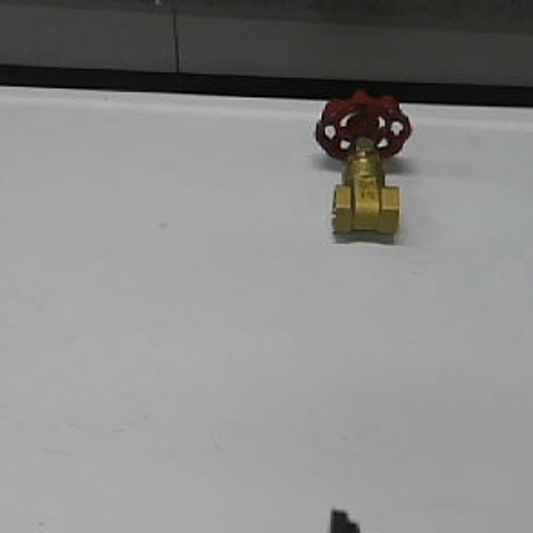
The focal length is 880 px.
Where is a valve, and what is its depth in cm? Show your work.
Location: (364, 127)
Opposite edges: (359, 231), (364, 90)
Size in pixels = sqrt((364 - 359)^2 + (231 - 90)^2) = 141 px
Actual size ≈ 7.5 cm
Distance from the camera = focal length * actual size / size in pixels = 880 * 7.5 / 141 = 46.8 cm
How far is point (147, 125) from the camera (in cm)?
52.1
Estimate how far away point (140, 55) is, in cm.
53.3
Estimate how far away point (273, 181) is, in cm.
49.8
